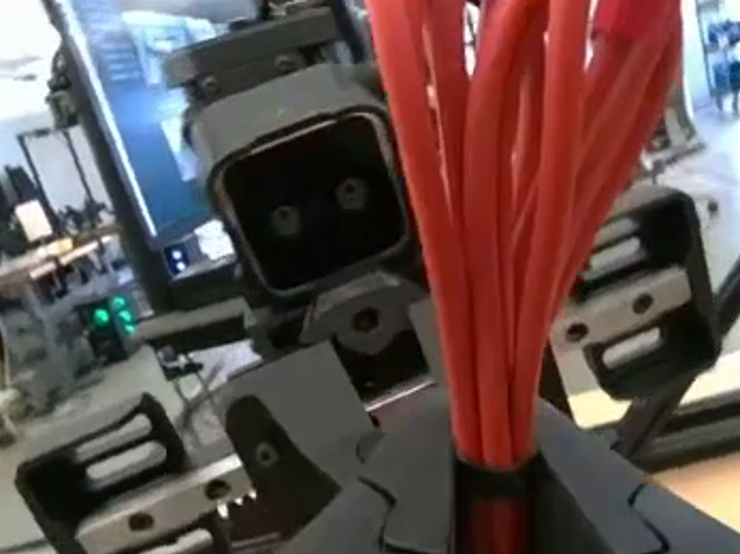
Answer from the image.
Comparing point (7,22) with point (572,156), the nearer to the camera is point (572,156).
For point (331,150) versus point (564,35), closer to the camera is point (564,35).
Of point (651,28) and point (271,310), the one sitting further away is point (271,310).
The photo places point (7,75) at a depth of 467 centimetres.
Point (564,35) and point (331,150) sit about 11 centimetres from each other.
